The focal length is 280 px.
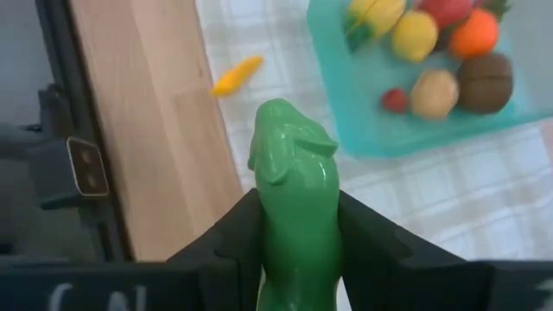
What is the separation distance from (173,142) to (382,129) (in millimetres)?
211

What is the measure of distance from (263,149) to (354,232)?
3.8 cm

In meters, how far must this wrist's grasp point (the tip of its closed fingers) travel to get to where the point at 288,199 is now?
0.025

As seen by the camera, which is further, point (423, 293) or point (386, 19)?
point (386, 19)

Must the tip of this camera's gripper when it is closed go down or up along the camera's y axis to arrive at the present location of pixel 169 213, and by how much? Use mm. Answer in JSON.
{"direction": "down", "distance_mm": 35}

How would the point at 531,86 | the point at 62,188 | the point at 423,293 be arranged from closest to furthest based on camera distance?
the point at 423,293 < the point at 62,188 < the point at 531,86

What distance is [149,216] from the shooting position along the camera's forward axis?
245 millimetres

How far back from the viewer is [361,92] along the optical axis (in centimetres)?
29.8

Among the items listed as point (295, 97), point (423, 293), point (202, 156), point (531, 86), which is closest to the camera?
point (423, 293)

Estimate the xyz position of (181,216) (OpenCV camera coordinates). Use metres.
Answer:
(-0.085, 0.056, 0.249)

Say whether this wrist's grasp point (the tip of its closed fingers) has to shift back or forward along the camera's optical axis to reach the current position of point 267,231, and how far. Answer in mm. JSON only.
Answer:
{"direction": "back", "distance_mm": 23}

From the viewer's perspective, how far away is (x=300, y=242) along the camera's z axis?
8.5 centimetres

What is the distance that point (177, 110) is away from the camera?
0.862 feet

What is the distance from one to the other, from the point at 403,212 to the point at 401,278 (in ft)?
0.841

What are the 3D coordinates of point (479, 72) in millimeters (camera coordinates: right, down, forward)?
(212, -84, 289)

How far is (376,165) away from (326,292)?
0.221m

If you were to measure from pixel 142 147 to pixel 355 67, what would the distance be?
0.230 meters

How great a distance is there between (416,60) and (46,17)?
1.176 ft

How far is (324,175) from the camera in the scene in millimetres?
87

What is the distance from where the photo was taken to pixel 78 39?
254 millimetres

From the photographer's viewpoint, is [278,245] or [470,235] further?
[470,235]

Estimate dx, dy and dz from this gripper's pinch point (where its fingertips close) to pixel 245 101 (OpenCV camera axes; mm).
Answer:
(-39, -69, 160)

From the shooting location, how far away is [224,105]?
0.876ft

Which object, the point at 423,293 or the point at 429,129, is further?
the point at 429,129

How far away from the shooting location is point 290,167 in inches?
3.38

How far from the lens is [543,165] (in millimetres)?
329

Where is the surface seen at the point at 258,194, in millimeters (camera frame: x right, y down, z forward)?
(-6, 14, 92)
